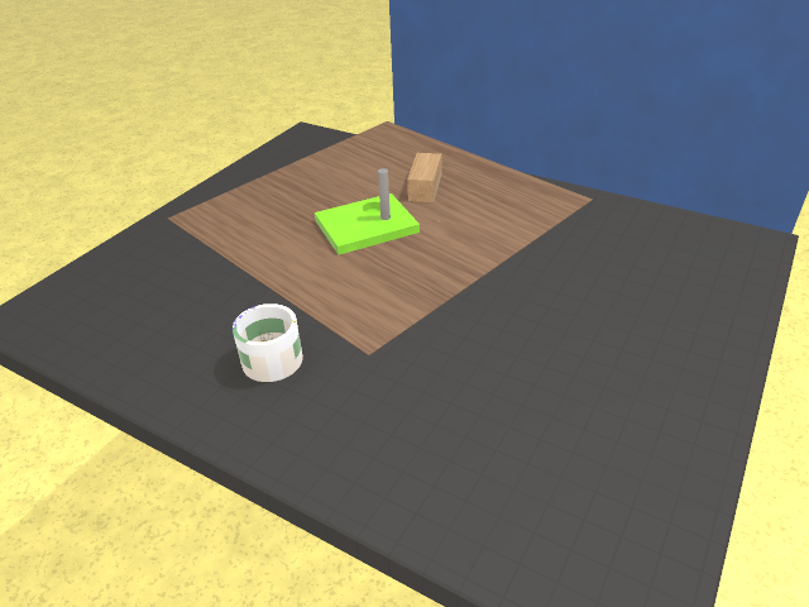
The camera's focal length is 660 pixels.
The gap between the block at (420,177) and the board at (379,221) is 0.7 in.
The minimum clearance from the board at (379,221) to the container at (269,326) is 5.8 in.
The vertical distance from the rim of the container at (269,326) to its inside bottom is 1.5 in.
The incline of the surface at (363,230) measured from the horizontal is 0 degrees.
